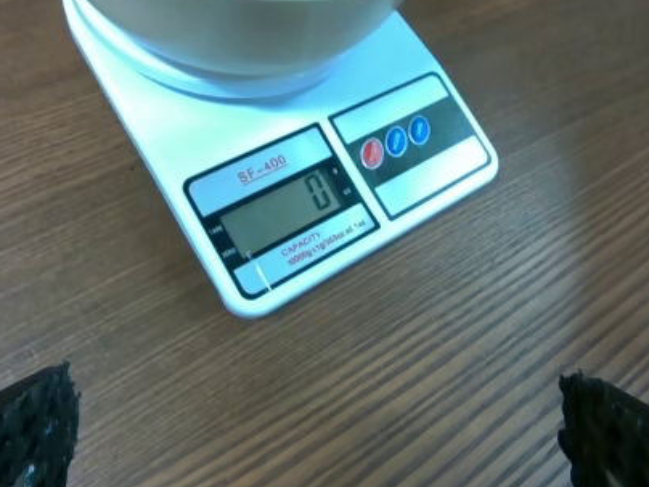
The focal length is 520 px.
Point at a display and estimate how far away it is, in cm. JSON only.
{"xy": [299, 201], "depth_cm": 22.4}
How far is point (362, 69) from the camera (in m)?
0.253
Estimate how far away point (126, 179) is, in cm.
23.1
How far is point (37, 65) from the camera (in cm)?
24.2
